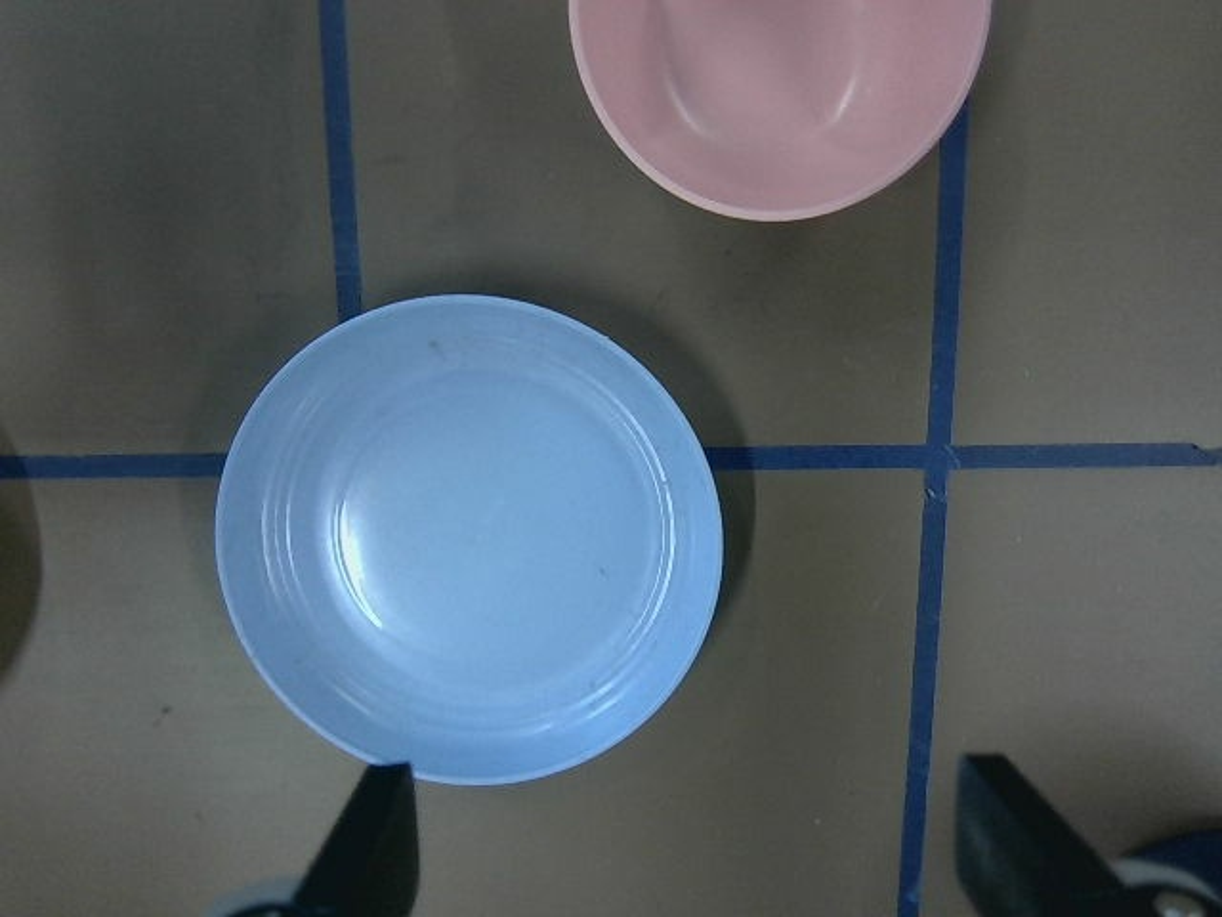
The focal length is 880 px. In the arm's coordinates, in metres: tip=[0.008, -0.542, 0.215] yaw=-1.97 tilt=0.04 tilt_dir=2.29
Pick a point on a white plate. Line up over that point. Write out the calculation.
White plate: at (468, 520)
Where the gripper would land: (655, 532)
Error right in the picture ≈ -0.078 m
Error up in the picture ≈ 0.006 m
Picture right, in the arm's axes = (cos(yaw), sin(yaw)) = (cos(-1.97), sin(-1.97)) = (-0.389, -0.921)
Picture up, in the arm's axes = (-sin(yaw), cos(yaw)) = (0.921, -0.389)
Move = error right · picture right + error up · picture up = -0.078 · (-0.389, -0.921) + 0.006 · (0.921, -0.389) = (0.036, 0.070) m
Goal = tip + move = (0.008, -0.542) + (0.036, 0.070) = (0.044, -0.472) m
Length of the move = √(0.036² + 0.070²) = 0.079 m
Already lined up (within 0.02 m)? 0.079 ≥ 0.02, so no
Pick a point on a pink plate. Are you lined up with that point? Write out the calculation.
Pink plate: at (766, 109)
Where the gripper would land: (655, 532)
Error right in the picture ≈ 0.044 m
Error up in the picture ≈ 0.166 m
Picture right, in the arm's axes = (cos(yaw), sin(yaw)) = (cos(-1.97), sin(-1.97)) = (-0.389, -0.921)
Picture up, in the arm's axes = (-sin(yaw), cos(yaw)) = (0.921, -0.389)
Move = error right · picture right + error up · picture up = 0.044 · (-0.389, -0.921) + 0.166 · (0.921, -0.389) = (0.136, -0.105) m
Goal = tip + move = (0.008, -0.542) + (0.136, -0.105) = (0.144, -0.647) m
Length of the move = √(0.136² + (-0.105)²) = 0.172 m
Lined up (within 0.02 m)? 0.172 ≥ 0.02, so no
